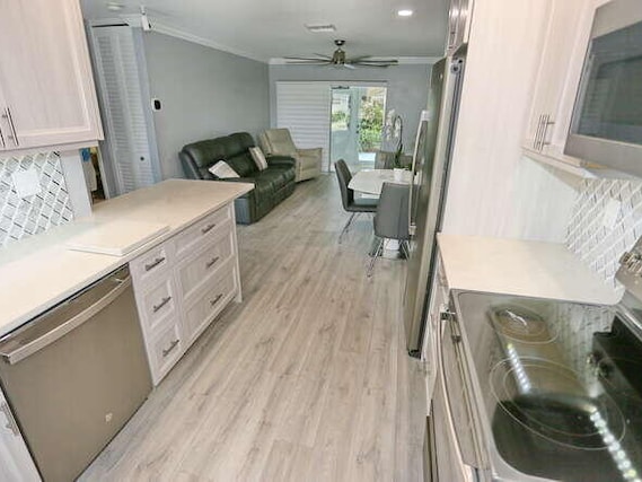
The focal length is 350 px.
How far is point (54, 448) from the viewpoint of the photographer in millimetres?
1340

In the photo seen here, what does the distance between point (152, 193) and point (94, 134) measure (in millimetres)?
824

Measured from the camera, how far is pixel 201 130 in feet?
17.1

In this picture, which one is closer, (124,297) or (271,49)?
(124,297)

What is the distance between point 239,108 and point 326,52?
5.96 feet

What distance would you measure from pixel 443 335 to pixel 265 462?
1012mm

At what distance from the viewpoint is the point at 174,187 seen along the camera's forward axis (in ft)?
8.88

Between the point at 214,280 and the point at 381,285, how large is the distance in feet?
4.94

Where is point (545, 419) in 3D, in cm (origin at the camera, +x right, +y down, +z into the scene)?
(51, 40, 80)

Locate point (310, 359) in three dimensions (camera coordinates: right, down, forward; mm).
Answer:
(-66, 763, 2265)

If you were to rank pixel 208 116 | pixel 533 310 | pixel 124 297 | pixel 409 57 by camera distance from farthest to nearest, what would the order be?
pixel 409 57 > pixel 208 116 > pixel 124 297 > pixel 533 310

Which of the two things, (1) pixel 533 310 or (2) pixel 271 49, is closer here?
(1) pixel 533 310

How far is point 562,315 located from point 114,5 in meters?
4.28

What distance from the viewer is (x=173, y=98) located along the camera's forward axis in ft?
14.7

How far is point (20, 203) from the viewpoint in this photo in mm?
1702

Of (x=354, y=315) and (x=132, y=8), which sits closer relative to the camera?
(x=354, y=315)

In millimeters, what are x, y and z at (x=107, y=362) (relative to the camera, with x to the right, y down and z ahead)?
(-944, 539, 1548)

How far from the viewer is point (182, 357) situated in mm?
2213

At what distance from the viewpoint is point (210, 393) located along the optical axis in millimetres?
1982

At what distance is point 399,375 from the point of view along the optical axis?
2.15 metres

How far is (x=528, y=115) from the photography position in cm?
152

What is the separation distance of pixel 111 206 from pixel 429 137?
2.00 meters

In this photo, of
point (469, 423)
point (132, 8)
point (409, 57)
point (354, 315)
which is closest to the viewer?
point (469, 423)
